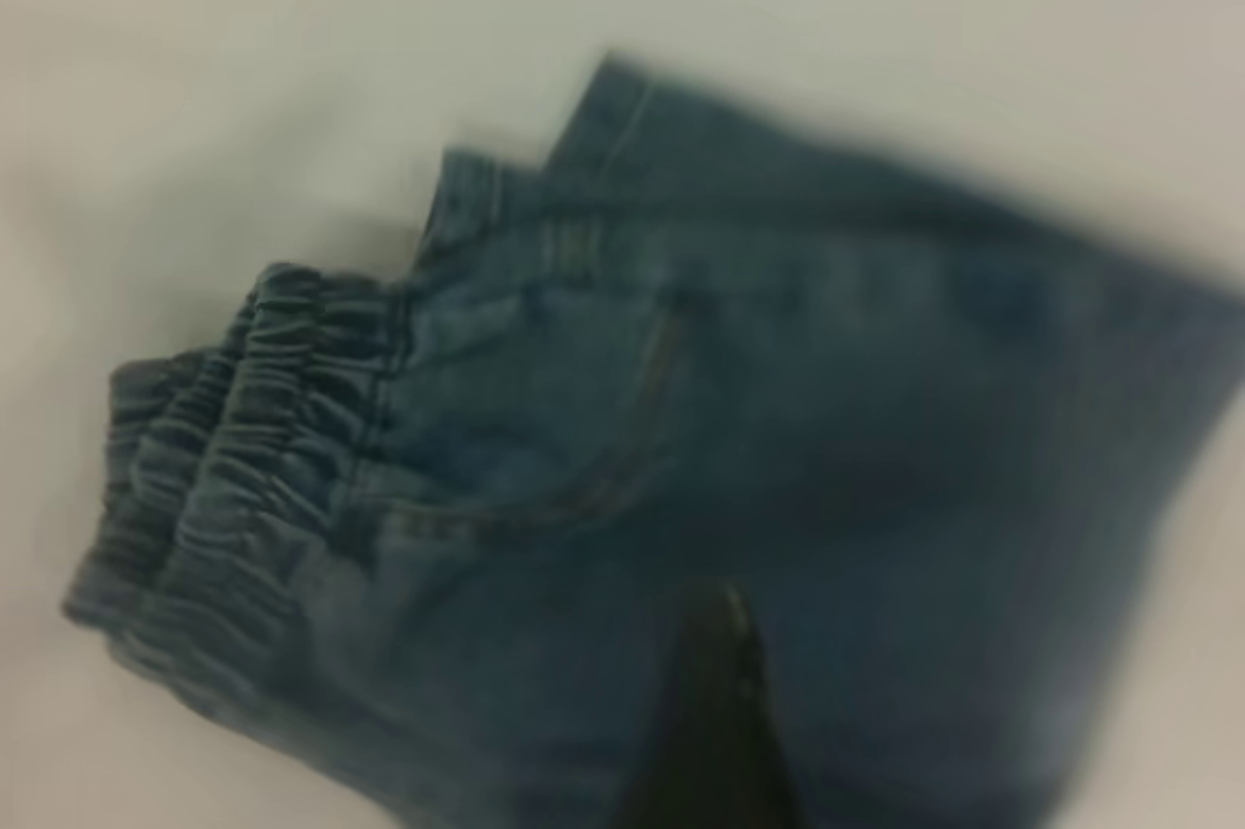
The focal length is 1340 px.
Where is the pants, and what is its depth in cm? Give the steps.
Location: (759, 456)
Edges: (229, 331), (1106, 669)
Size in pixels = √((1106 − 229)² + (669 − 331)²) = 940 px
Physical size ≈ 27.6 cm
Distance = focal length × physical size ÷ size in pixels = 1340 × 27.6 ÷ 940 = 39.3 cm
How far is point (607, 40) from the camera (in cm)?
41.6
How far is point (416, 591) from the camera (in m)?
0.396
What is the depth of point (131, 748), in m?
0.415
